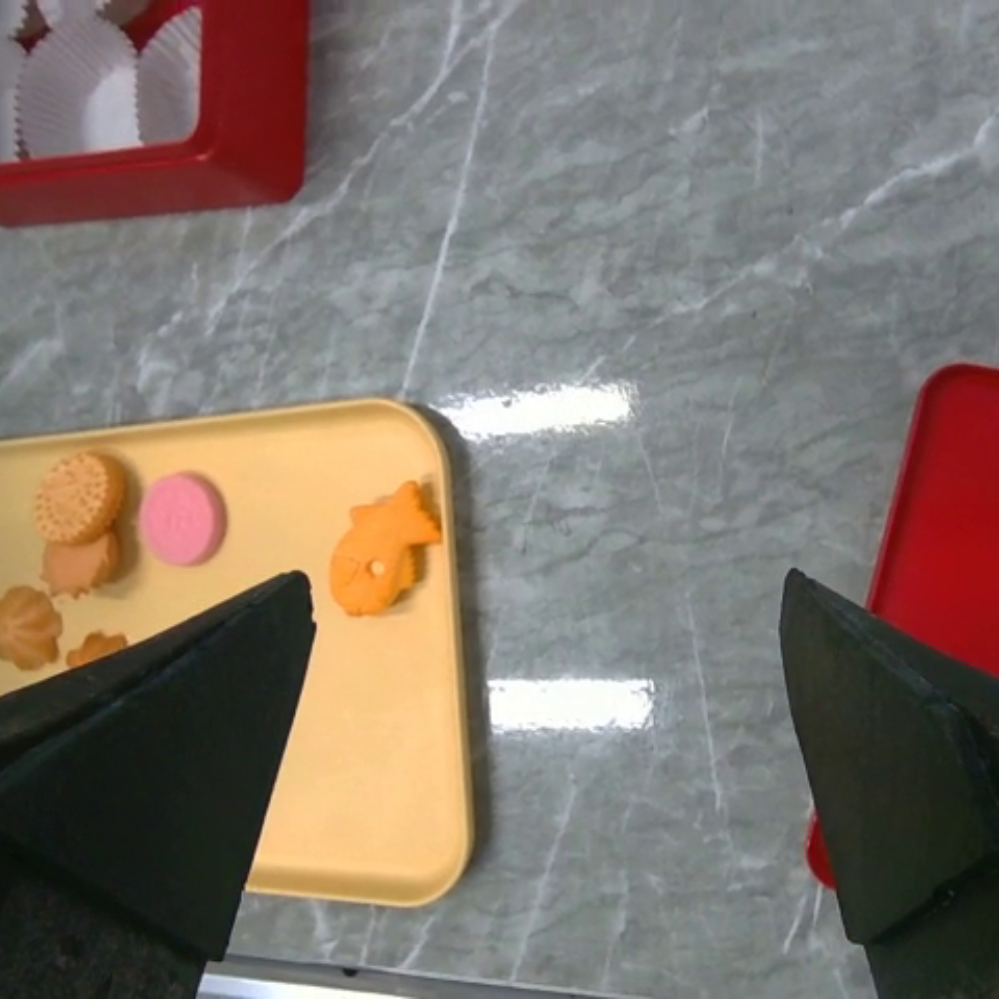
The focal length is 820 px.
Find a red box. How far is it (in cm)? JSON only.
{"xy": [242, 157], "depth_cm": 33.9}
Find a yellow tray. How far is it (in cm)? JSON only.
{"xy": [371, 802], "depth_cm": 36.7}
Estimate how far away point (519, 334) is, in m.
0.348
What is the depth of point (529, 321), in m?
0.346
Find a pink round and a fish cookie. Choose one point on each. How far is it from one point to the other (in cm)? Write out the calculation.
Pink round: pixel (182, 519), depth ~ 38.9 cm
Fish cookie: pixel (375, 571), depth ~ 35.1 cm
Gap across the image ~ 10.4 cm
Depth gap = 38.9 - 35.1 = 3.8 cm
Distance = sqrt(gap across the image**2 + depth gap**2) = sqrt(10.4**2 + 3.8**2) = 11.1 cm
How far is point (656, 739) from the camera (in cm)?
33.2
